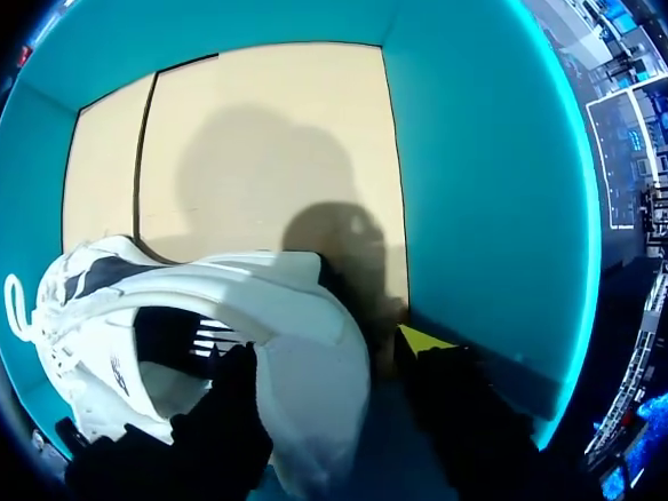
Straight-line distance, pixel (422, 106) to pixel (447, 134)? I need it in inches. Leave out the unit. -> 1.3
Give me the depth of pixel (158, 184). I need it in inches. Leave out the unit. -> 5.8
How far is pixel (447, 134) from where the picture was taken? I need it in inches. Leave out the unit. -> 3.9
Farther one, pixel (279, 40) or pixel (422, 106)? -> pixel (279, 40)
Can you estimate how far pixel (431, 276) is from pixel (279, 40)? I need it in inches. Leave out the unit. -> 8.5
